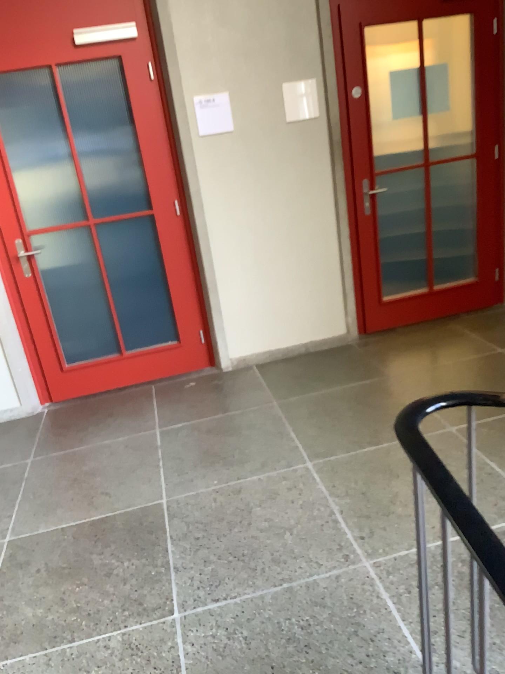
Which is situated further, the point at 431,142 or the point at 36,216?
the point at 431,142

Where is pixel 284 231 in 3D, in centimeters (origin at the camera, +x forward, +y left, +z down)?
(367, -20, -67)

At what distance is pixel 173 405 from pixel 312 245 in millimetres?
1380

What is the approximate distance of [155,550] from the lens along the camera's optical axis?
2.24 meters

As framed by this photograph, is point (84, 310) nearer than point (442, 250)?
Yes

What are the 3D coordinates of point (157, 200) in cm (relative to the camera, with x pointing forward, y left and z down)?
(350, 59, -83)

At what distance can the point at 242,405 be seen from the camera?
10.8 feet

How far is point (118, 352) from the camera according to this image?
3.75 metres

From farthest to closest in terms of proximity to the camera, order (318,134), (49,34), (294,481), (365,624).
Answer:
(318,134), (49,34), (294,481), (365,624)

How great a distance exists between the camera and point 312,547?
7.04 ft

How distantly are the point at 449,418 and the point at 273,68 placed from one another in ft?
7.32

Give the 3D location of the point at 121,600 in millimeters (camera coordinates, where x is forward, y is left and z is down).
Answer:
(2025, 474, 947)

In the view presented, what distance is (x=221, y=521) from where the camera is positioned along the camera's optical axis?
236 cm

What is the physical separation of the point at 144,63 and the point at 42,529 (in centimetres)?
253

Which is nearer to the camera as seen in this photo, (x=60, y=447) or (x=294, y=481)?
(x=294, y=481)

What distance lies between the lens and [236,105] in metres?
3.36

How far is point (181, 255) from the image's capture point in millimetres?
3654

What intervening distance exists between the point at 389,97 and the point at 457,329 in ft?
5.33

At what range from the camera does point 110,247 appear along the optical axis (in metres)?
3.54

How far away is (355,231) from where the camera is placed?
3781mm

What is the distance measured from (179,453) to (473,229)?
2598mm

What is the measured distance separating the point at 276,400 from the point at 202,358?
777 mm

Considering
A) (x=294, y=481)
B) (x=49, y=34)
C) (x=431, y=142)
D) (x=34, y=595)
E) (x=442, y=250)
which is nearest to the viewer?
(x=34, y=595)
